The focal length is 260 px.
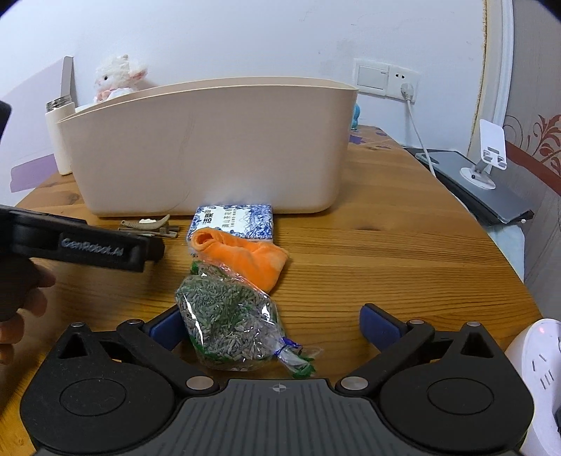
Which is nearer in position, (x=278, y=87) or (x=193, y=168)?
(x=278, y=87)

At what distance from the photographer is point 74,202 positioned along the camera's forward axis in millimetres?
282

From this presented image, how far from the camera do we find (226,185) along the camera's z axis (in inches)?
8.37

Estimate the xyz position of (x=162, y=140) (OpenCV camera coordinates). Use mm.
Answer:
(-93, -83, 181)

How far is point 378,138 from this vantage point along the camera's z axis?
50.9cm

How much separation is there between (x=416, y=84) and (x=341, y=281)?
25.30 inches

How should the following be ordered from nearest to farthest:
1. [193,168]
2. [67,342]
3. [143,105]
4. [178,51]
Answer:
[67,342]
[143,105]
[193,168]
[178,51]

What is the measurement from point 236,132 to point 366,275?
0.145 meters

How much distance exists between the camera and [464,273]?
189mm

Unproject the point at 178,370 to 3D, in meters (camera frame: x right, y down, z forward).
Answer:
(-0.028, 0.034, 0.061)

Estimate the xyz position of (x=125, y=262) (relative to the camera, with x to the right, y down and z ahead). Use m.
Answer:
(-0.085, 0.009, 0.126)

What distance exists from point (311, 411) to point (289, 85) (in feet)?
0.608

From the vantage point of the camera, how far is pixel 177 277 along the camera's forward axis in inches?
7.18

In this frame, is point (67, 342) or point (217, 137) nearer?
point (67, 342)

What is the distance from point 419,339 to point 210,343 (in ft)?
0.276

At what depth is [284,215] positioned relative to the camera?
248 mm

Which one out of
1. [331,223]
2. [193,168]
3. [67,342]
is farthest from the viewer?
[331,223]

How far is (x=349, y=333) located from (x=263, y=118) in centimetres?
15.8

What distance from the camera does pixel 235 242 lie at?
0.160 m

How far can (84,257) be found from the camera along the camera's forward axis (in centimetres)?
10.7

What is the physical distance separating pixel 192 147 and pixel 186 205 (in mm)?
58

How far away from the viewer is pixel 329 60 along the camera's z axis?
509 millimetres

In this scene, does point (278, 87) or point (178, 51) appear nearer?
point (278, 87)
